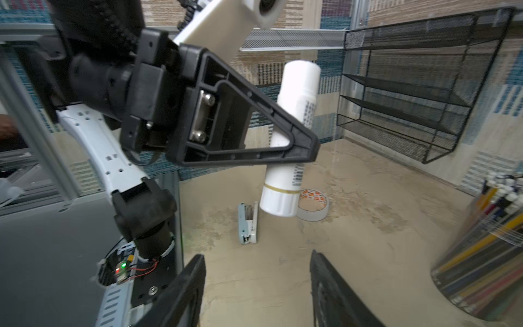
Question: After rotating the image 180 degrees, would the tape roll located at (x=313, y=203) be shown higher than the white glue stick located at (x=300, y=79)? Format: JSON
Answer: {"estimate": "yes"}

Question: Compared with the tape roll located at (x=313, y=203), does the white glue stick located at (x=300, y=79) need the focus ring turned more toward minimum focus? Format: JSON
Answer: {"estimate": "yes"}

